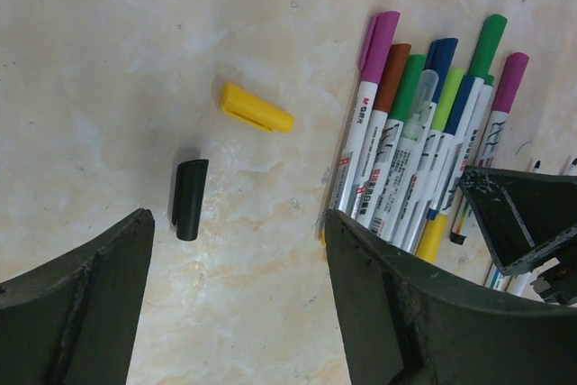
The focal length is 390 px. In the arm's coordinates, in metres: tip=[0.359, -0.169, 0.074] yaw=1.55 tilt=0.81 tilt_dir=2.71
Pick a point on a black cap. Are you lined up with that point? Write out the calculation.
Black cap: pixel (193, 169)
Spot straight below the gripper: (199, 194)
Error right in the image ~ -0.003 m
Error up in the image ~ 0.013 m
Image right, in the arm's axes = (cos(yaw), sin(yaw)) = (cos(1.55), sin(1.55)) = (0.021, 1.000)
Image up, in the arm's axes = (-sin(yaw), cos(yaw)) = (-1.000, 0.021)
Move = error right * image right + error up * image up = -0.003 * (0.021, 1.000) + 0.013 * (-1.000, 0.021) = (-0.013, -0.003) m
Target = tip + move = (0.359, -0.169) + (-0.013, -0.003) = (0.346, -0.172) m
Distance to move = sqrt((-0.013)**2 + (-0.003)**2) = 0.013 m
Lined up (within 0.02 m)? 0.013 < 0.02, so yes
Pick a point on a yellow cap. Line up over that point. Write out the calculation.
Yellow cap: pixel (243, 105)
Spot straight below the gripper: (199, 194)
Error right in the image ~ 0.023 m
Error up in the image ~ 0.043 m
Image right, in the arm's axes = (cos(yaw), sin(yaw)) = (cos(1.55), sin(1.55)) = (0.021, 1.000)
Image up, in the arm's axes = (-sin(yaw), cos(yaw)) = (-1.000, 0.021)
Move = error right * image right + error up * image up = 0.023 * (0.021, 1.000) + 0.043 * (-1.000, 0.021) = (-0.043, 0.024) m
Target = tip + move = (0.359, -0.169) + (-0.043, 0.024) = (0.316, -0.145) m
Distance to move = sqrt((-0.043)**2 + 0.024**2) = 0.049 m
Lined up before the move (within 0.02 m)? 0.049 >= 0.02, so no
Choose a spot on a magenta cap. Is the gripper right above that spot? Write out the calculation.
Magenta cap: pixel (383, 22)
Spot straight below the gripper: (199, 194)
Error right in the image ~ 0.108 m
Error up in the image ~ 0.091 m
Image right, in the arm's axes = (cos(yaw), sin(yaw)) = (cos(1.55), sin(1.55)) = (0.021, 1.000)
Image up, in the arm's axes = (-sin(yaw), cos(yaw)) = (-1.000, 0.021)
Move = error right * image right + error up * image up = 0.108 * (0.021, 1.000) + 0.091 * (-1.000, 0.021) = (-0.089, 0.110) m
Target = tip + move = (0.359, -0.169) + (-0.089, 0.110) = (0.270, -0.059) m
Distance to move = sqrt((-0.089)**2 + 0.110**2) = 0.141 m
Lined up (within 0.02 m)? 0.141 >= 0.02, so no
